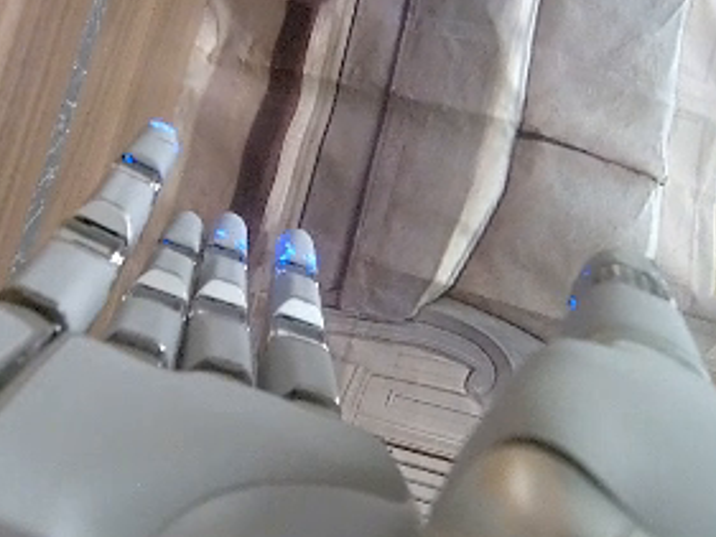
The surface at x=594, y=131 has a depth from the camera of 56.0cm.
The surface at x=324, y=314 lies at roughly 52.4cm from the camera.
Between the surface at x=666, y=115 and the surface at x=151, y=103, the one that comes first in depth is the surface at x=151, y=103.
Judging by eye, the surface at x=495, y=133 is 53.5cm from the camera.
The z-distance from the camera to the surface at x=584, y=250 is 54.5cm.
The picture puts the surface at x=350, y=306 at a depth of 52.6cm.
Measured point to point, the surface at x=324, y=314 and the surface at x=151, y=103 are 22.8cm apart.
